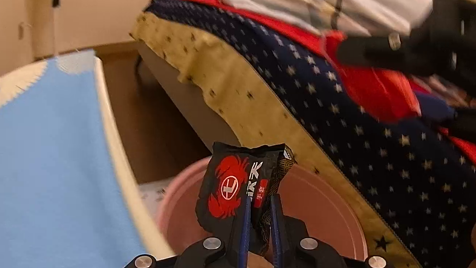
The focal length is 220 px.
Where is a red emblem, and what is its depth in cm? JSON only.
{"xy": [231, 169], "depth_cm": 14.1}
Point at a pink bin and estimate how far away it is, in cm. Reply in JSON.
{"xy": [308, 198], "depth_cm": 32.8}
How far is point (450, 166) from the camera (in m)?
0.182
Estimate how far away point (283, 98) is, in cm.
32.6
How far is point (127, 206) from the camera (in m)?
0.157
